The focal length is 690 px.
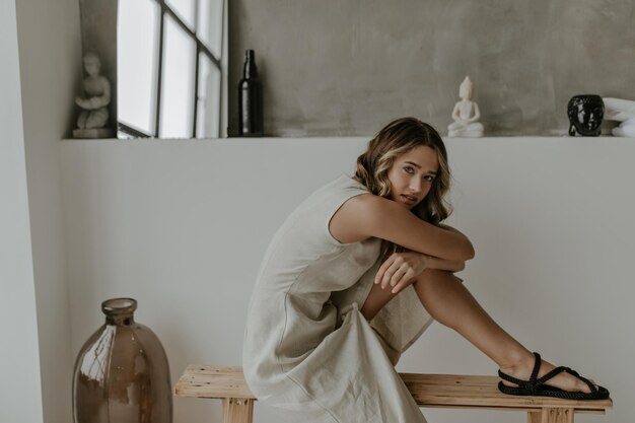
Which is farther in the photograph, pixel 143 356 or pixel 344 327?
pixel 143 356

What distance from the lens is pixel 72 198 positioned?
2.12 meters

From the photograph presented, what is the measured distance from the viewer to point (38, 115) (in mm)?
1964

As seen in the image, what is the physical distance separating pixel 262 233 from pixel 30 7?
0.91 metres

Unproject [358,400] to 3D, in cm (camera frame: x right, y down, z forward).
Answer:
(9, 43, 155)

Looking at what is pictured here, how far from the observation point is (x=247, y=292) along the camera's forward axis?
213 cm

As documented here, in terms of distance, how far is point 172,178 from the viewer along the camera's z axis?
210 cm

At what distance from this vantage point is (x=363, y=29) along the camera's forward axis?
2.17 metres

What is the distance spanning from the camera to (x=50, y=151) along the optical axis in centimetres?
204

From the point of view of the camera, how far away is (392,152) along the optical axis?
1.64 m

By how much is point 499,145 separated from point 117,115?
3.88 feet

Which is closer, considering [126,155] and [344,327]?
[344,327]

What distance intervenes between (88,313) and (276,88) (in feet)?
3.06

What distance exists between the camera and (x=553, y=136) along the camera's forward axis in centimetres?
207

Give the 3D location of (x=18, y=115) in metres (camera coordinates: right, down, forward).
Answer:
(-0.82, -0.26, 1.88)

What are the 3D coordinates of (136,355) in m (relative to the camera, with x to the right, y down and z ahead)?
(-0.51, 0.41, 1.95)

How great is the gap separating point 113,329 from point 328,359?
695 mm

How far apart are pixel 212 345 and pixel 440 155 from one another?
975 millimetres

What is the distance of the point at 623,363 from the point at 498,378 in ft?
1.83

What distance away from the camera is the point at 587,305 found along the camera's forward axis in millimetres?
2047
